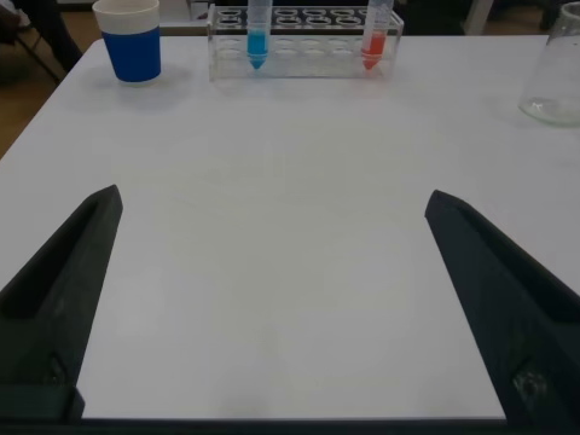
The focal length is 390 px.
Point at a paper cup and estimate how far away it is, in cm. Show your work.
Location: (127, 17)
Endpoints: (105, 42), (158, 40)
Span in the image = √((158 − 105)² + (42 − 40)²) = 53 px
True span ≈ 6.2 cm
Distance = focal length × true span ÷ span in the image = 390 × 6.2 ÷ 53 = 45.6 cm
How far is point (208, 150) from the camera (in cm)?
39.8
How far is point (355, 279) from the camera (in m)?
0.283
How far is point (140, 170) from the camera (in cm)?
37.3
